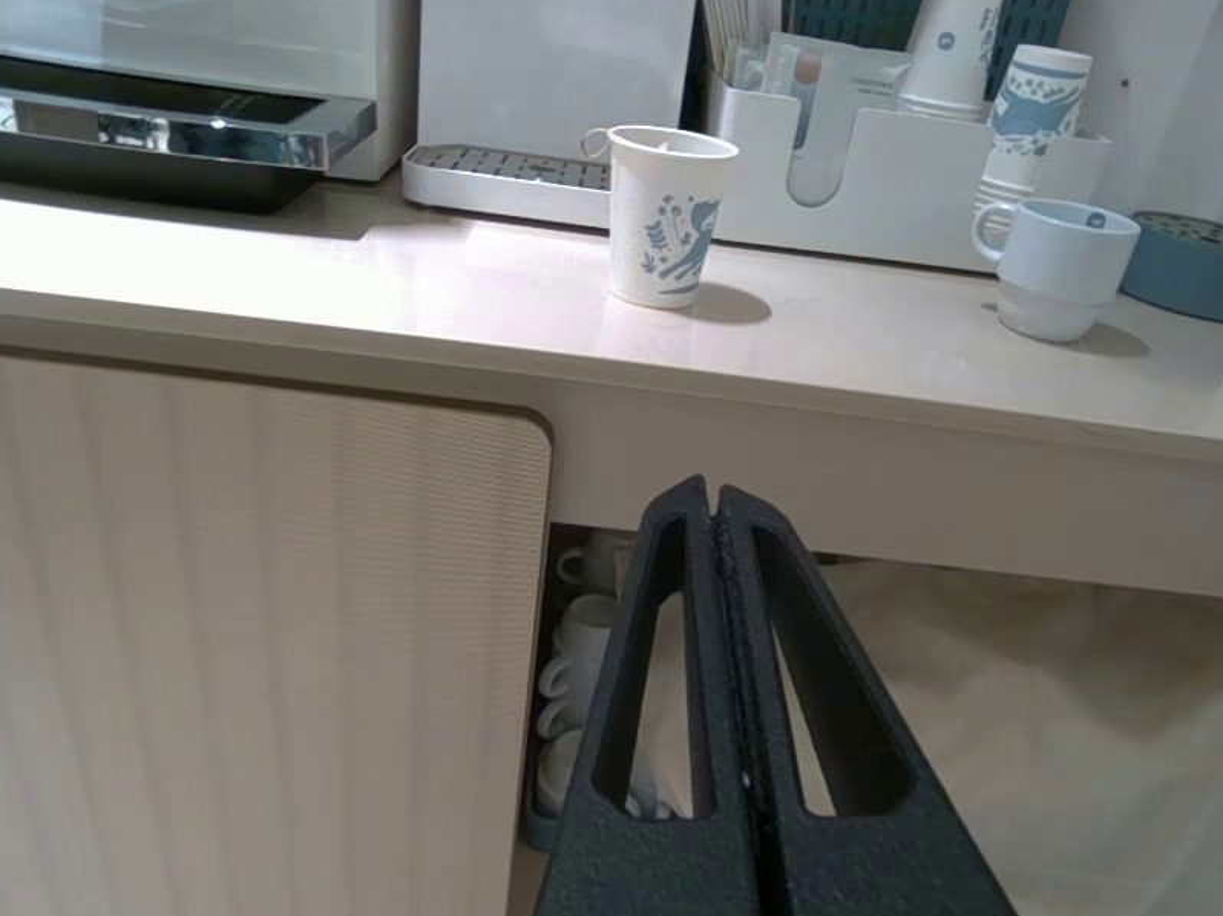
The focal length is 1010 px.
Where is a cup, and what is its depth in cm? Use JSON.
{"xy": [668, 161], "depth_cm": 53.5}
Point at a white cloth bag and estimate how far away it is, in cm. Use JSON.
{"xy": [1159, 732], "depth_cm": 80.9}
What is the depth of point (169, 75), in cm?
67.9
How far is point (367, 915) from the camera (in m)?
0.752
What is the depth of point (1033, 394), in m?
0.559
